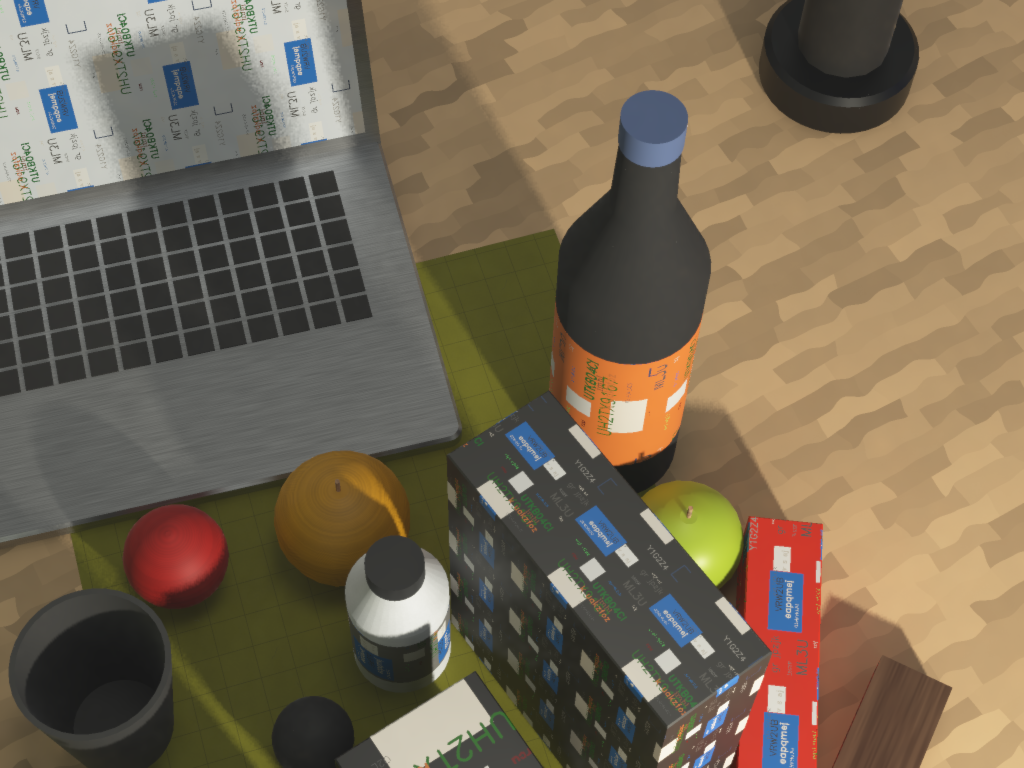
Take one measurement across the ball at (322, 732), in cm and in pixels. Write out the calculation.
True span ≈ 4.1 cm
Endpoints: (272, 732), (353, 732)
Span in pixels = 353 − 272 = 81 px
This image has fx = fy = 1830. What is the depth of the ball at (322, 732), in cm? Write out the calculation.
Distance = focal length × true span / span in pixels = 1830 × 4.1 / 81 = 92.6 cm
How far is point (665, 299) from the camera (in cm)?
88.3
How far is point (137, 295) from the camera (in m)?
1.10
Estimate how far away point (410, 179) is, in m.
1.16
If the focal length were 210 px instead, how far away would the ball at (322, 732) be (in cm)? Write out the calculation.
Distance = focal length × true span / span in pixels = 210 × 4.1 / 81 = 10.6 cm
